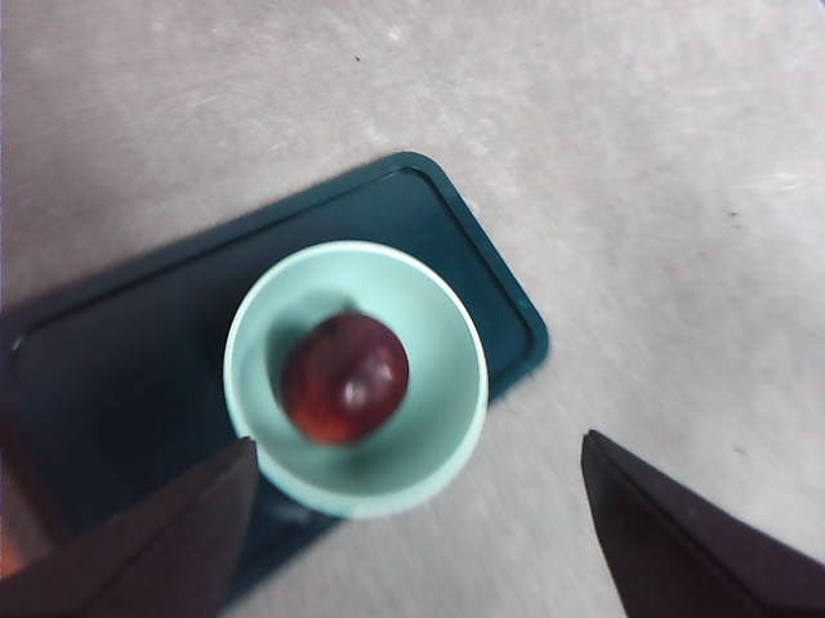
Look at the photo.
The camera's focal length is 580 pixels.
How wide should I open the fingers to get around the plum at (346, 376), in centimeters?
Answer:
6.2 cm wide.
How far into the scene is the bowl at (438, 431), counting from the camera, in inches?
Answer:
11.3 in.
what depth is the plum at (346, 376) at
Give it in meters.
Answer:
Roughly 0.264 m.
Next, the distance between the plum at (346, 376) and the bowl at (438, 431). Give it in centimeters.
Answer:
approx 5.7 cm
